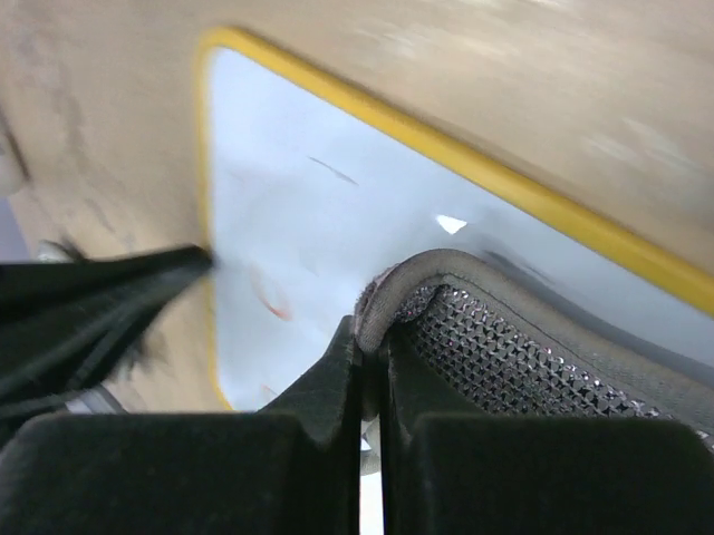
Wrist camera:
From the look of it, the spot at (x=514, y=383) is 12 cm from the camera.
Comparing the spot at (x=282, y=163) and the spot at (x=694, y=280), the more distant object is the spot at (x=282, y=163).
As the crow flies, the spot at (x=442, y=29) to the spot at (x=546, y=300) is 7 cm.
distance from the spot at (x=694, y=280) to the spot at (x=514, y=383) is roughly 5 cm
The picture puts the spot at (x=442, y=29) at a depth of 11 cm.
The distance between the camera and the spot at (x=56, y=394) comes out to 20 cm.
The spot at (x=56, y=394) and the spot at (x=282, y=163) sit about 13 cm from each other.
